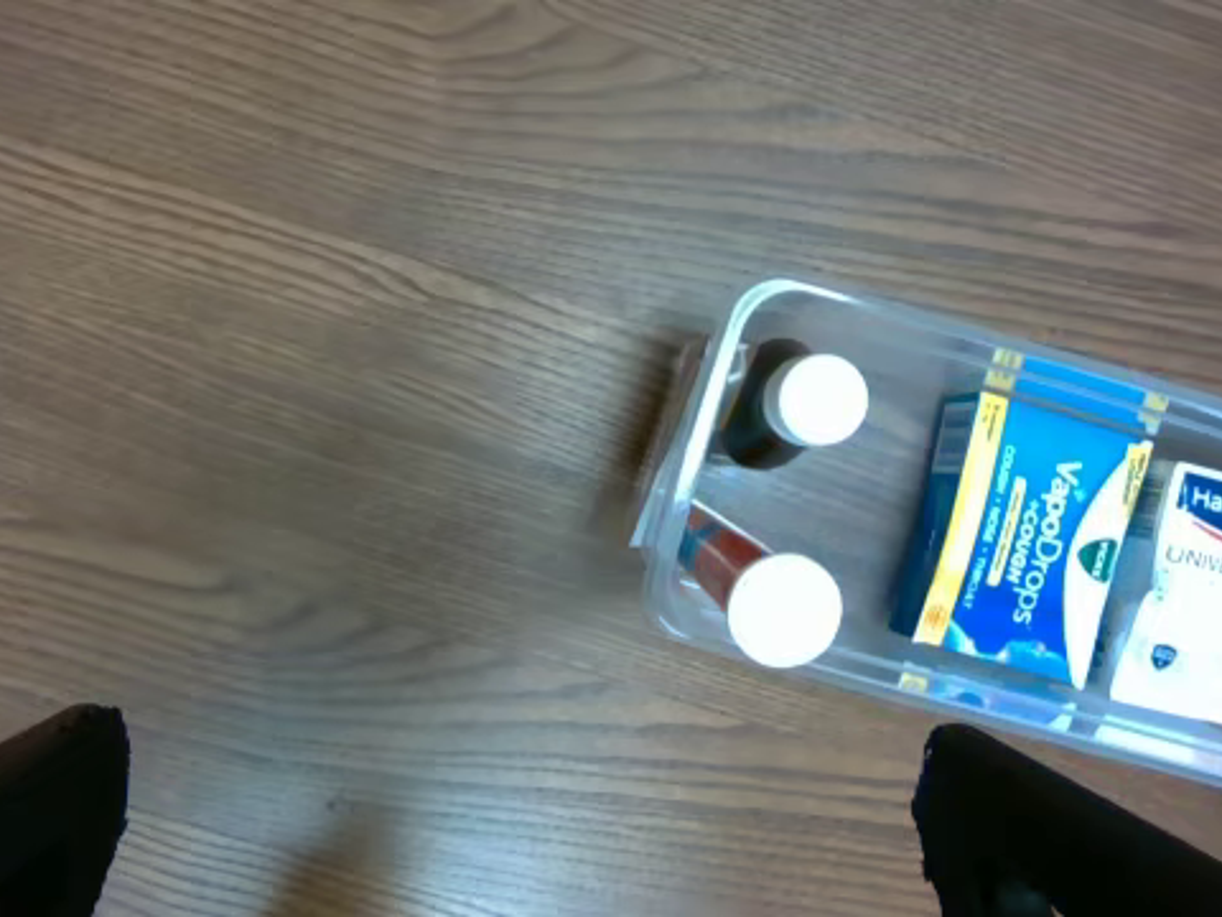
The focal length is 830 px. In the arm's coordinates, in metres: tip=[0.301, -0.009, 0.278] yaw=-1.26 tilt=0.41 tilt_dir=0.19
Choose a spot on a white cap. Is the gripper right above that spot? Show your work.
White cap: pixel (785, 607)
Where the gripper would land: (484, 504)
Offset right in the image ~ 0.087 m
Offset up in the image ~ -0.016 m
Image right, in the arm's axes = (cos(yaw), sin(yaw)) = (cos(-1.26), sin(-1.26)) = (0.306, -0.952)
Image up, in the arm's axes = (-sin(yaw), cos(yaw)) = (0.952, 0.306)
Move = offset right * image right + offset up * image up = 0.087 * (0.306, -0.952) + (-0.016) * (0.952, 0.306) = (0.011, -0.088) m
Goal = tip + move = (0.301, -0.009) + (0.011, -0.088) = (0.312, -0.097) m
Distance to move = sqrt(0.011**2 + (-0.088)**2) = 0.089 m
Lined up (within 0.02 m)? 0.089 >= 0.02, so no
